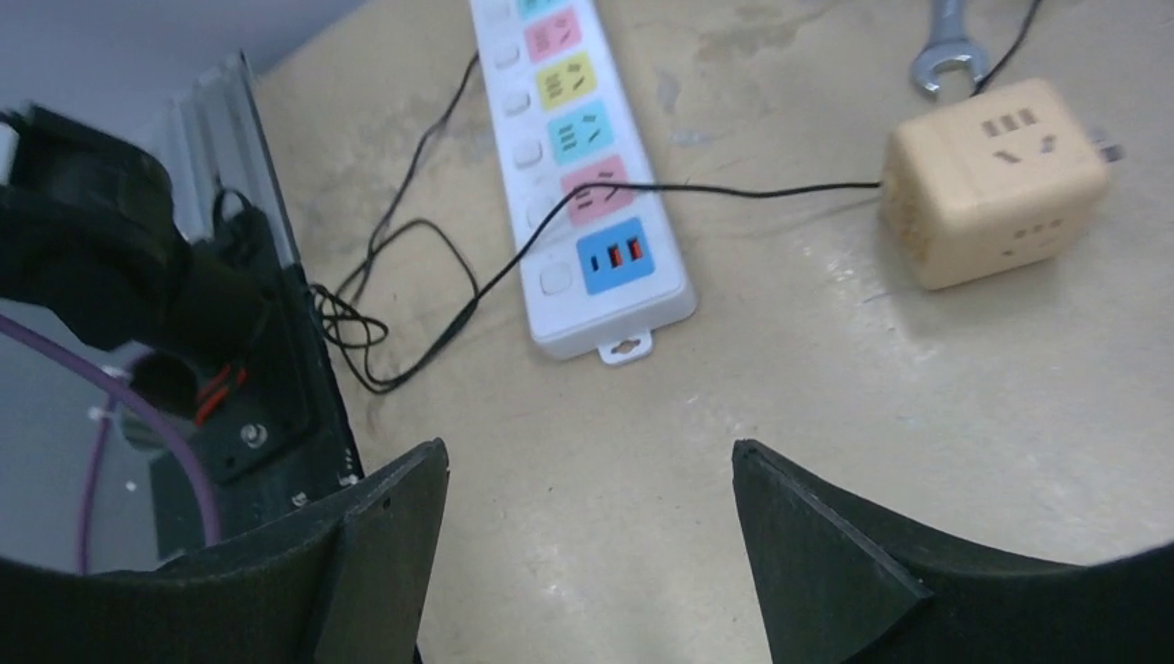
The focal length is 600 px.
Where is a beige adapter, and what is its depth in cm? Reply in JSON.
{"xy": [996, 172], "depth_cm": 21.6}
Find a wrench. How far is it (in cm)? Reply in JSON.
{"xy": [951, 51], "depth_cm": 30.2}
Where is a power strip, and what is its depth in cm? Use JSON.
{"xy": [605, 280], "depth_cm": 28.4}
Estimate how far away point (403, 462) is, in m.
0.123
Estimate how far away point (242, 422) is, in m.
0.345
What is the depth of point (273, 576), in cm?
6.8
